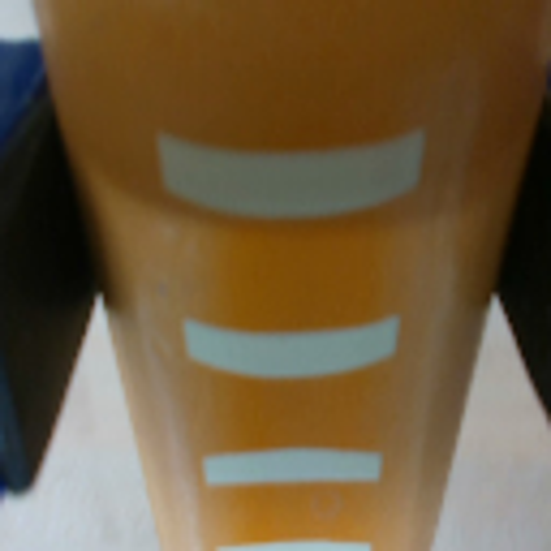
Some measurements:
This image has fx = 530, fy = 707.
> Find the distance between the point at x=510, y=462 and the camera. Round it.
Approximately 0.15 m.
> closest to cam between the point at x=454, y=510 and the point at x=75, y=432?
The point at x=75, y=432.
> Estimate the camera's range to the point at x=531, y=510. Round it.
Approximately 0.16 m.
> What is the depth value of the point at x=49, y=488? Round it.
Approximately 0.14 m.
> From where this photo was taken, how far away is the point at x=101, y=475? Round it.
Approximately 0.14 m.
> How far away does the point at x=531, y=484 sit from the point where this was shot? Round it.
Approximately 0.15 m.
